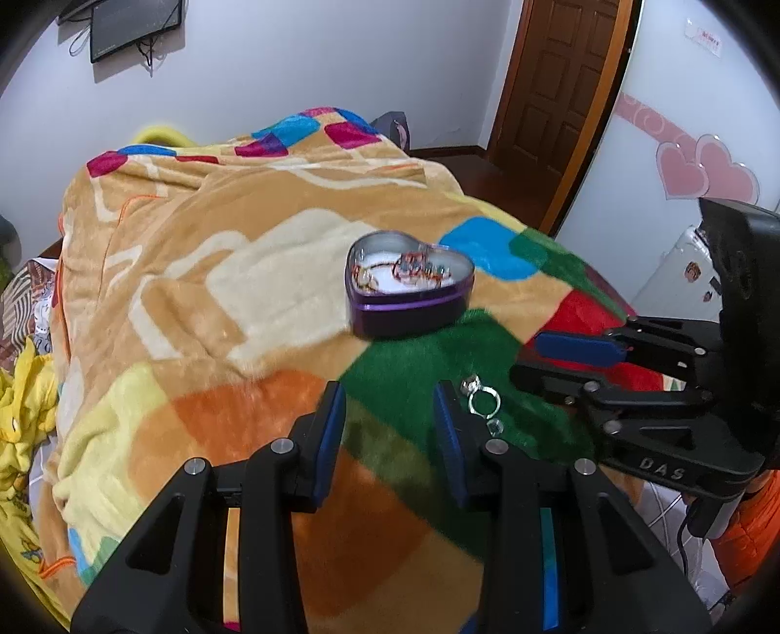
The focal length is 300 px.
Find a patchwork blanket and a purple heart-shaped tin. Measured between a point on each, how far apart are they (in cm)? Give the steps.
Patchwork blanket: pixel (201, 328), depth: about 20.2 cm
Purple heart-shaped tin: pixel (385, 280), depth: about 22.9 cm
Difference across the image: about 15.0 cm
Depth difference = 22.9 - 20.2 = 2.7 cm
Distance = sqrt(difference across the image^2 + depth difference^2) = sqrt(15.0^2 + 2.7^2) = 15.2 cm
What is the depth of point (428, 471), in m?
0.150
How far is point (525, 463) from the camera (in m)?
0.068
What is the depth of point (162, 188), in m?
0.384
